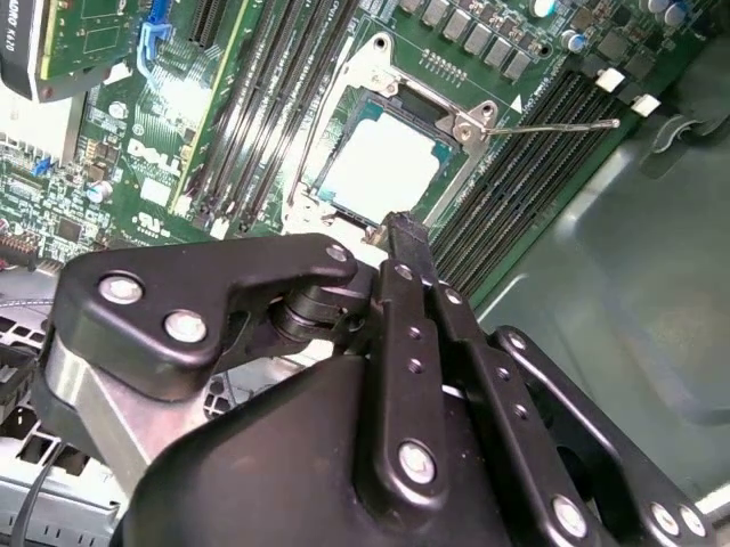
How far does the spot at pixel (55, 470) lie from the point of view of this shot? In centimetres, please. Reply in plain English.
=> The camera is separated from the spot at pixel (55, 470) by 23.5 cm.
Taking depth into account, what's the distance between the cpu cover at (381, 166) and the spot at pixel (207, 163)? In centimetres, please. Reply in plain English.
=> In the real scene, the cpu cover at (381, 166) and the spot at pixel (207, 163) are separated by 8.3 cm, point to point.
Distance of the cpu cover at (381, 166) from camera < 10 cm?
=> no
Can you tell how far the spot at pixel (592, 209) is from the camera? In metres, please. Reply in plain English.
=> From the lens, the spot at pixel (592, 209) is about 0.218 m away.
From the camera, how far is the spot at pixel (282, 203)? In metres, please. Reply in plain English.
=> From the viewpoint of this photo, the spot at pixel (282, 203) is 0.231 m away.
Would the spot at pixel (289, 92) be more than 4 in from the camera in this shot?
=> yes
